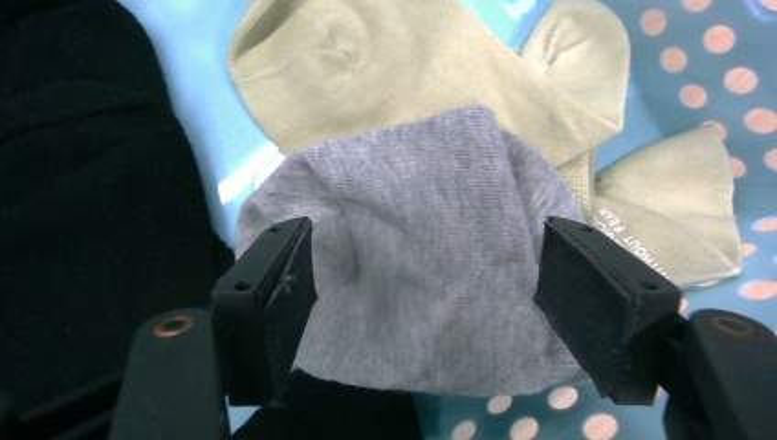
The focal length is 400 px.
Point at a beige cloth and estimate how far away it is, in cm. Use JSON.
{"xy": [349, 66], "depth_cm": 13.5}
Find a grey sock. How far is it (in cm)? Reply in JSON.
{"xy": [427, 197], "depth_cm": 11.5}
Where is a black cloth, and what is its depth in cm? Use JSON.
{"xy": [114, 255], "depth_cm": 11.6}
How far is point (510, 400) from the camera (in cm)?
12.8
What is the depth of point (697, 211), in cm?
13.3
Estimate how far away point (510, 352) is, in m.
0.099
